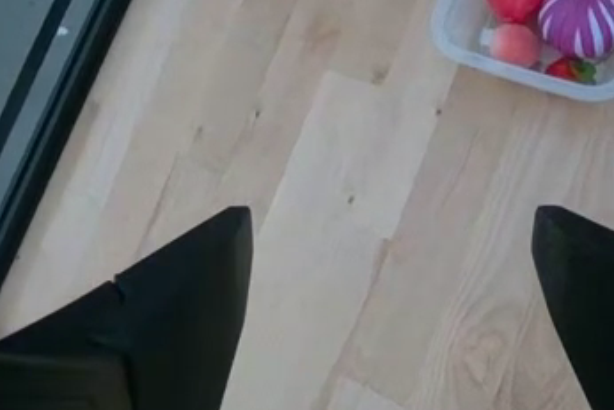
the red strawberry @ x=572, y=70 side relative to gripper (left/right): right
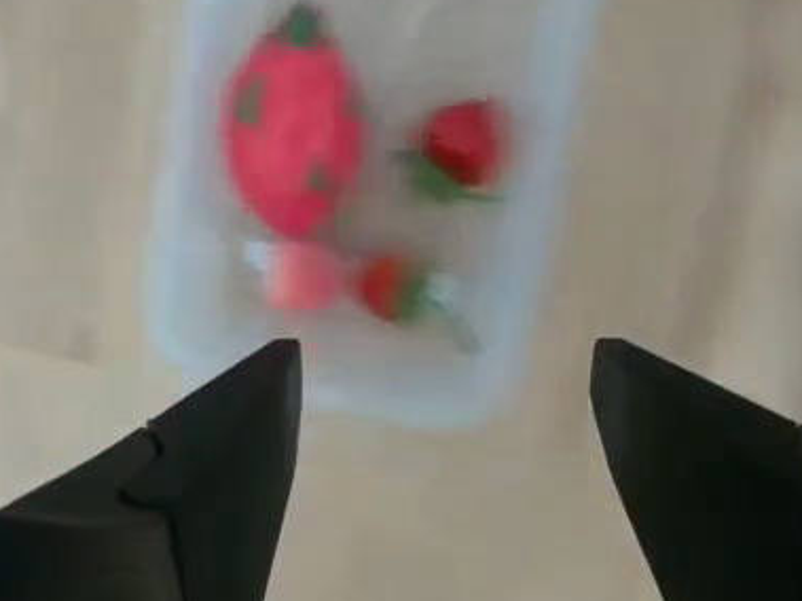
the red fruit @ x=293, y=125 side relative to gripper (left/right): left
